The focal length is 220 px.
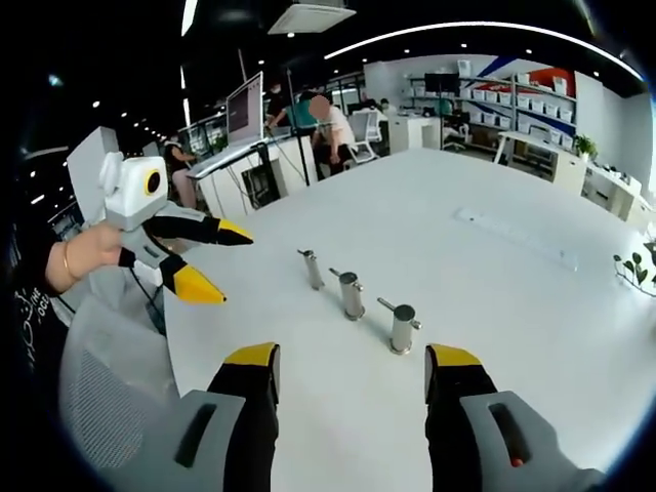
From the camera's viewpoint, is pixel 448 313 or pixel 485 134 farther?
pixel 485 134

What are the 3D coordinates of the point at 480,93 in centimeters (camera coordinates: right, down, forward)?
(316.5, -357.9, 321.0)

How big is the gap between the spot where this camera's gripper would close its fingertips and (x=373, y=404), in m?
0.10

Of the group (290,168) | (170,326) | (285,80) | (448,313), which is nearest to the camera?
(448,313)

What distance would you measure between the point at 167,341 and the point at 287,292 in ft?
0.76

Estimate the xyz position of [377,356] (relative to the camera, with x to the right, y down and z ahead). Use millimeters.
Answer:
(39, 114, 213)

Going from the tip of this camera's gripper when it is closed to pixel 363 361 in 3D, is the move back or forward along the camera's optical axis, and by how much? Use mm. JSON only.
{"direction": "forward", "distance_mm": 85}

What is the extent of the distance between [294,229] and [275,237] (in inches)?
1.80

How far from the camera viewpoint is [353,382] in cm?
19.2

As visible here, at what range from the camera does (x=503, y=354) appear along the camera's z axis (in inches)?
6.85

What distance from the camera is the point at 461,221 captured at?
1.288 feet

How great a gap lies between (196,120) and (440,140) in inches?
208.36

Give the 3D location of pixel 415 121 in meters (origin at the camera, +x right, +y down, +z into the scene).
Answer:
(1.202, -2.096, 2.943)

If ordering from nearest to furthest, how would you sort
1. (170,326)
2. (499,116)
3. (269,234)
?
(170,326) < (269,234) < (499,116)

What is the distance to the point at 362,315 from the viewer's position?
26.0 centimetres

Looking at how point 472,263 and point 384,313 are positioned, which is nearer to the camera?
point 384,313

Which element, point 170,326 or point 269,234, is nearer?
point 170,326

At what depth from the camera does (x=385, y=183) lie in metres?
0.60

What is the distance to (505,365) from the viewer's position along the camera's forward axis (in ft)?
0.53

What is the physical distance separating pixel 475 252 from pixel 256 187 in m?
2.59

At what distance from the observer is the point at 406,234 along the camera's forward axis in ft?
1.26

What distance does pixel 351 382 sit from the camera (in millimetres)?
192

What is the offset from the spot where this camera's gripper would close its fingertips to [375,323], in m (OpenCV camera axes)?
(0.037, 0.026, 0.123)

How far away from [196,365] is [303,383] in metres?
0.16

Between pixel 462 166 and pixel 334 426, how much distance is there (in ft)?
2.81

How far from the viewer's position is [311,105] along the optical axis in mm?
1587

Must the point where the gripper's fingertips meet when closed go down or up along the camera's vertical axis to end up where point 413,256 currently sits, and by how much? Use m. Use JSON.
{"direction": "up", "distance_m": 0.052}
